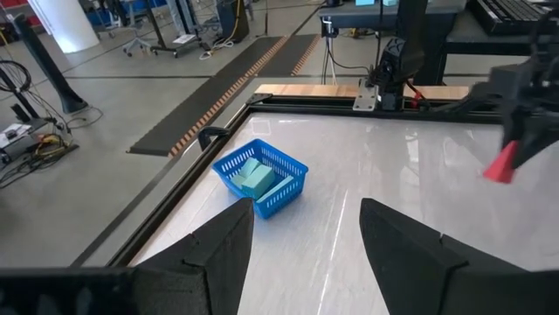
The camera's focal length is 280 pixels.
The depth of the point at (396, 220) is 8.4 centimetres.
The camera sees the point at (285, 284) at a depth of 38.9 centimetres.
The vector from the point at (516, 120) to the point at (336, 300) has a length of 33.5 centimetres.
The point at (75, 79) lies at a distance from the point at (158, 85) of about 164.7 centimetres.
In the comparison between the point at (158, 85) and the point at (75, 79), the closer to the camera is the point at (158, 85).
